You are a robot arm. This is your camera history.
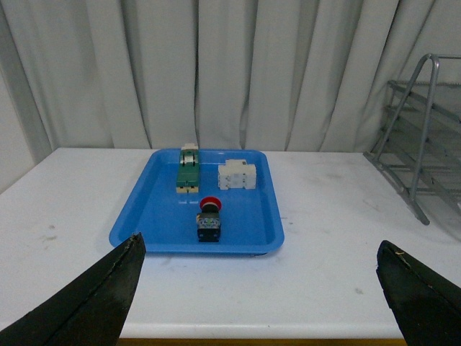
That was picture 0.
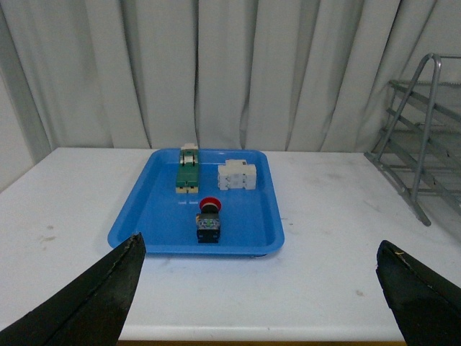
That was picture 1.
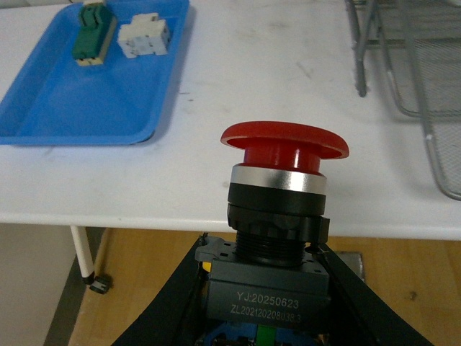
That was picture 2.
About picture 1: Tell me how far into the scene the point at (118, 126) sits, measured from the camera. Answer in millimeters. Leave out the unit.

699

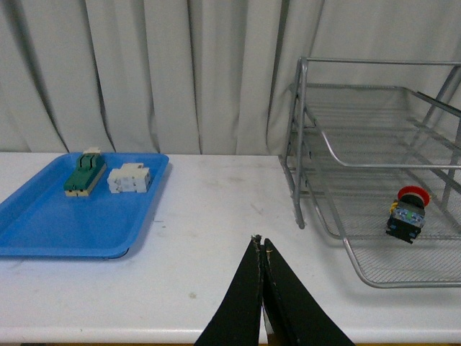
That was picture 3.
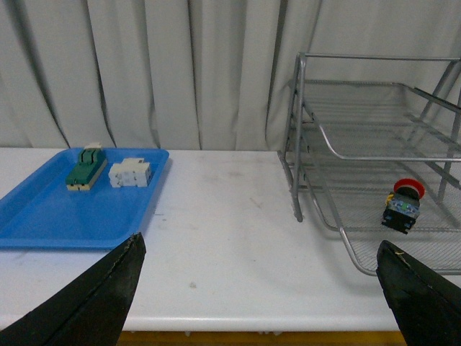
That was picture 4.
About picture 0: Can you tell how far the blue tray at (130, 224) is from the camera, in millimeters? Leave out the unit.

475

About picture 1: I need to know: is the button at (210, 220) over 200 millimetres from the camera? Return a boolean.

true

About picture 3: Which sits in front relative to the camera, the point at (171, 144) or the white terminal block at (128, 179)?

white terminal block at (128, 179)

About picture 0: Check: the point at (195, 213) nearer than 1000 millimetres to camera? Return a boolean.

true

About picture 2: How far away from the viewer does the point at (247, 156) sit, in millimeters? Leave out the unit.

84

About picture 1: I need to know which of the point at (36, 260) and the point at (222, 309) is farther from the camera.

point at (36, 260)

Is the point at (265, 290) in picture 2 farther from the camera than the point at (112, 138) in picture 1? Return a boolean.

false

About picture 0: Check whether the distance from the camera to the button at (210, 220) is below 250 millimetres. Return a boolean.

false

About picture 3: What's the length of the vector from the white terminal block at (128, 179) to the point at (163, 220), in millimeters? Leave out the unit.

130

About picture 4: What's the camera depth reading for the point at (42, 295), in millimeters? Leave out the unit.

381

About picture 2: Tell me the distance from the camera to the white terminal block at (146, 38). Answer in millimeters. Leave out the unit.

478

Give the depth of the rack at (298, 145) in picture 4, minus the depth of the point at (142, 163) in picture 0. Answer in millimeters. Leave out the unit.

-165

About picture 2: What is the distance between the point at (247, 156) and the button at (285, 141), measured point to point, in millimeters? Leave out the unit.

12

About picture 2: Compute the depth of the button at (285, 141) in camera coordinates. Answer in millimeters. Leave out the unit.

78

